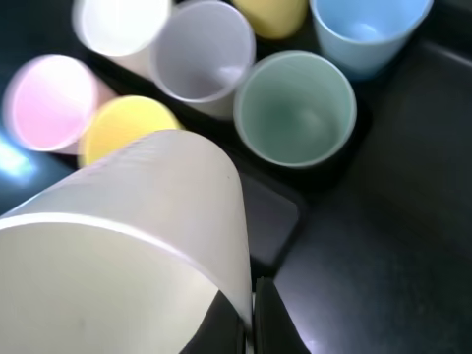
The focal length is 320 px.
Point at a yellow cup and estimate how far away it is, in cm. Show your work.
Pixel: (134, 116)
Endpoints: (82, 139), (164, 107)
Span in the image = sqrt((164 - 82)**2 + (139 - 107)**2) = 88 px
Real span ~ 6.2 cm
Distance from the camera = focal length * real span / span in the image = 320 * 6.2 / 88 = 22.5 cm
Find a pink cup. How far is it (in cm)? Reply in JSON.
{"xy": [55, 96], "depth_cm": 26.1}
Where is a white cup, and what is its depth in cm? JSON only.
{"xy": [89, 275], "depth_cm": 12.3}
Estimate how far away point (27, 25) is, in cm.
35.2
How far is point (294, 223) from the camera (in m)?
0.289
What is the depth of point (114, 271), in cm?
12.8
